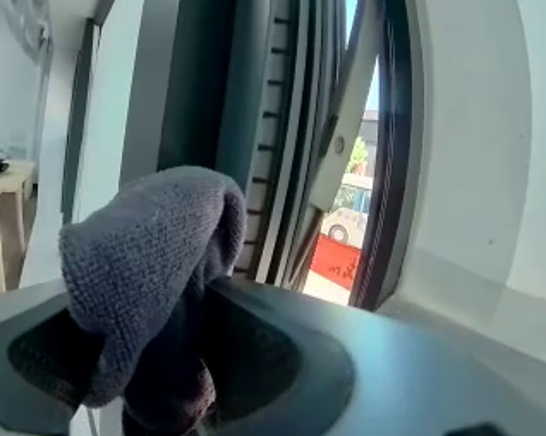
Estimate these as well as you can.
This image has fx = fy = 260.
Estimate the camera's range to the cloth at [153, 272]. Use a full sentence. In this image, the depth of the cloth at [153, 272] is roughly 7.2 cm.
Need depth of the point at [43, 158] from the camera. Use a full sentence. Seen from the camera, the point at [43, 158] lies at a depth of 170.1 cm.
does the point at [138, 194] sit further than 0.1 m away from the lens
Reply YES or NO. NO
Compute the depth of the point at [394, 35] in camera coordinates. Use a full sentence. The depth of the point at [394, 35] is 17.0 cm.
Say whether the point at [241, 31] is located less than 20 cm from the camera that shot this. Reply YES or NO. YES
